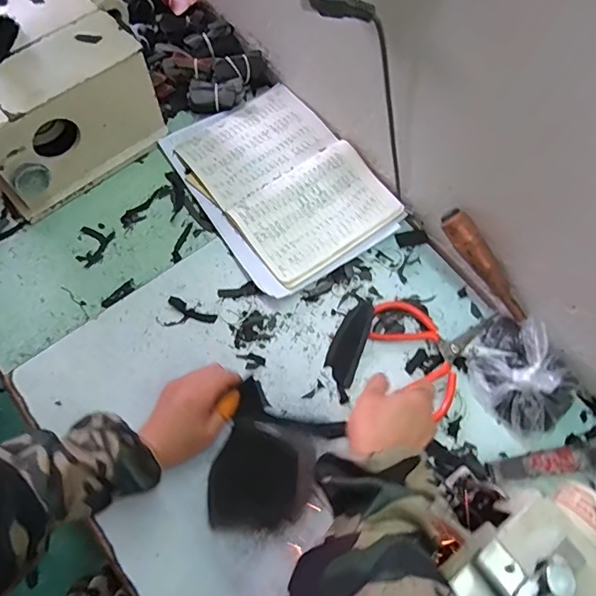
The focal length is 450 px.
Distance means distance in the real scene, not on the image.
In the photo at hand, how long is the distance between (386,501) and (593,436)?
0.382 meters

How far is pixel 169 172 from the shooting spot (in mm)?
653

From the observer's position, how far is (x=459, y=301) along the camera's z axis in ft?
1.982

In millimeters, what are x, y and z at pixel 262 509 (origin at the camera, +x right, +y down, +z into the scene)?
(-39, 236, 505)

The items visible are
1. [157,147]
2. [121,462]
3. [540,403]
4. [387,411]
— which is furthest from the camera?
[157,147]

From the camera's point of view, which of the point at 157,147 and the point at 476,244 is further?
the point at 157,147

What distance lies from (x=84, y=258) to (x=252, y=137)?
0.288 meters

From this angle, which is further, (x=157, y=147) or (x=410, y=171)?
(x=157, y=147)

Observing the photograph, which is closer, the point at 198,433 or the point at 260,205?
the point at 198,433

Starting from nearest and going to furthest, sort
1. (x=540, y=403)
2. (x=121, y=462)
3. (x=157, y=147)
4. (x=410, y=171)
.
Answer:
(x=121, y=462) < (x=540, y=403) < (x=410, y=171) < (x=157, y=147)

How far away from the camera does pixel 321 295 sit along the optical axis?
59.6cm

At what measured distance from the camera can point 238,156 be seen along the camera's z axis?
641mm

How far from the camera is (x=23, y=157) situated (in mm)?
542

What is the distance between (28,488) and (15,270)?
33.3cm

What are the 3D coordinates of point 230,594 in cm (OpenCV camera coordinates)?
(-7.0, 30.7, 46.7)

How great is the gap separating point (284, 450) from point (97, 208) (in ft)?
1.353

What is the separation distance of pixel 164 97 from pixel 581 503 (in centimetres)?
72.4

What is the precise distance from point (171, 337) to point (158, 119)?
0.320 m

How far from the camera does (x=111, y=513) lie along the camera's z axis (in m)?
0.479

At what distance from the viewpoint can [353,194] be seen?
2.060 feet

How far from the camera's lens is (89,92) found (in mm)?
543

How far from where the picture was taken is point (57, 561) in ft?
1.932

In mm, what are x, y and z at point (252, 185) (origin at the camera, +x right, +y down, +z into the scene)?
(-63, -156, 627)
